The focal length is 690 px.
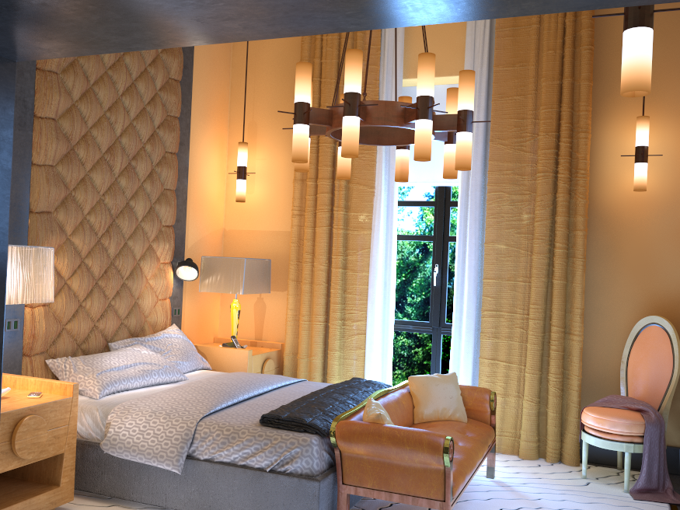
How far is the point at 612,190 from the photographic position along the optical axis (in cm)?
525

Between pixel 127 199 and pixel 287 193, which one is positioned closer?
pixel 127 199

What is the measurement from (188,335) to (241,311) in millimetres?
593

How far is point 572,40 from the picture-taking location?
17.0ft

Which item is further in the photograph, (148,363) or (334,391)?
(148,363)

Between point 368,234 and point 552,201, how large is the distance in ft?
4.87

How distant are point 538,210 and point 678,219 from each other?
988mm

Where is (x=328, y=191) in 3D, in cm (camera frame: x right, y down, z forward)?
(-10, -54, 585)

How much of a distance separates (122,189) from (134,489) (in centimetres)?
218

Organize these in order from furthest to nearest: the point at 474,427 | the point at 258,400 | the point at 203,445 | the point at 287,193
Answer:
1. the point at 287,193
2. the point at 474,427
3. the point at 258,400
4. the point at 203,445

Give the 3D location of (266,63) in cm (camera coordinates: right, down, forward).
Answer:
(-67, -176, 633)

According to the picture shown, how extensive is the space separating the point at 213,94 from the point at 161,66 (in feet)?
3.04

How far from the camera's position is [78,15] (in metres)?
2.04

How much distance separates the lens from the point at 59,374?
14.0ft

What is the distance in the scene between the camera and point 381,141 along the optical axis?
4.21 metres

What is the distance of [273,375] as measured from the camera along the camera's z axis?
4.92 meters

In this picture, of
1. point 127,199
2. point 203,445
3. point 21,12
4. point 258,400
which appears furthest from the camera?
point 127,199

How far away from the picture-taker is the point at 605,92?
5.29 meters

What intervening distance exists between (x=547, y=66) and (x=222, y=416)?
3513mm

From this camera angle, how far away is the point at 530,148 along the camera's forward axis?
533cm

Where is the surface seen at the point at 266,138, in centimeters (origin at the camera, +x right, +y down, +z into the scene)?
(-68, -106, 631)

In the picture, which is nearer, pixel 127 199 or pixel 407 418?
pixel 407 418

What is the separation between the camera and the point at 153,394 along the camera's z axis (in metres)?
4.13
